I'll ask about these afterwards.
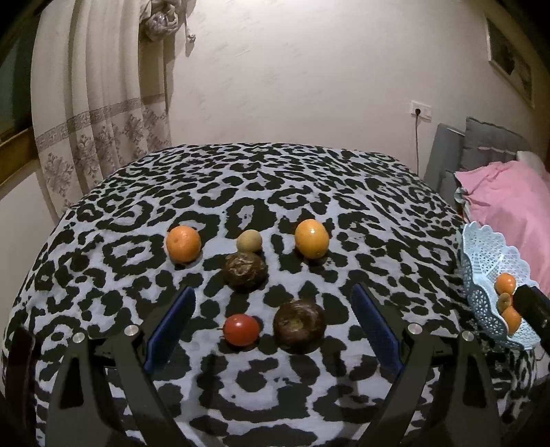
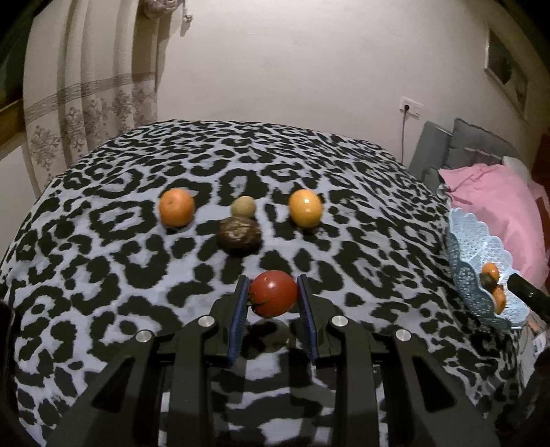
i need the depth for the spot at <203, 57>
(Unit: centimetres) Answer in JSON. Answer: {"value_cm": 82.5}
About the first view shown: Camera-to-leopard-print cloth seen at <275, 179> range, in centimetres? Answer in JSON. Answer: {"value_cm": 35.8}
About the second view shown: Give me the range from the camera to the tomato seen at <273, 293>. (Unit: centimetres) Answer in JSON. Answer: {"value_cm": 10.9}
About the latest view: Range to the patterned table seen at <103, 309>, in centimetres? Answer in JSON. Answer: {"value_cm": 12.4}
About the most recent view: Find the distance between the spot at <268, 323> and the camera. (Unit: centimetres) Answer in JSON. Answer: {"value_cm": 14.9}
